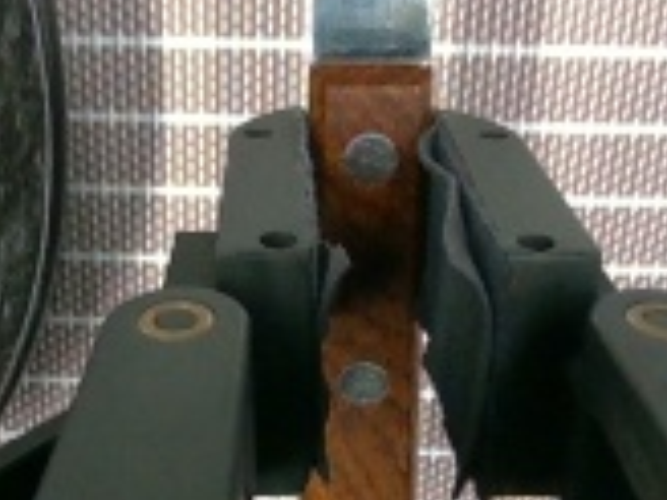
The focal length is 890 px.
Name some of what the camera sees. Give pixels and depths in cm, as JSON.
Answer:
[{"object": "brown wooden handle", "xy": [368, 237], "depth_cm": 9.9}]

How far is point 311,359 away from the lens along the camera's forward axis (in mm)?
81

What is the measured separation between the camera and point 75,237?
0.510 feet

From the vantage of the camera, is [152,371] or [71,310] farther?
[71,310]

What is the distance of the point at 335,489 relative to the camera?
4.10 inches

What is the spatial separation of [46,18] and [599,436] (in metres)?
0.09

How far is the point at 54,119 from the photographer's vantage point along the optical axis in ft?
0.41

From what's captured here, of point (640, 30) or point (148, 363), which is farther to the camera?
point (640, 30)

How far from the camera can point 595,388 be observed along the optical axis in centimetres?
7.5

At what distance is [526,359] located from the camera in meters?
0.08

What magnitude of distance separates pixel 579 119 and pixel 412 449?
7.0cm

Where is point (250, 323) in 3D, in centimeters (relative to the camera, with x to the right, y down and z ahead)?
(-0.8, 0.7, 7.9)

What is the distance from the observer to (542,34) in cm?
14.1

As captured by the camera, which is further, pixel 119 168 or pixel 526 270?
pixel 119 168

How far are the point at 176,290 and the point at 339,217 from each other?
0.03 m

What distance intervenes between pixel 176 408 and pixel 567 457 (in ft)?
0.13

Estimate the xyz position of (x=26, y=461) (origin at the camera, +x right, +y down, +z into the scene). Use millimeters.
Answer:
(-24, 17, 70)

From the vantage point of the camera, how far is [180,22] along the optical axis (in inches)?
5.59
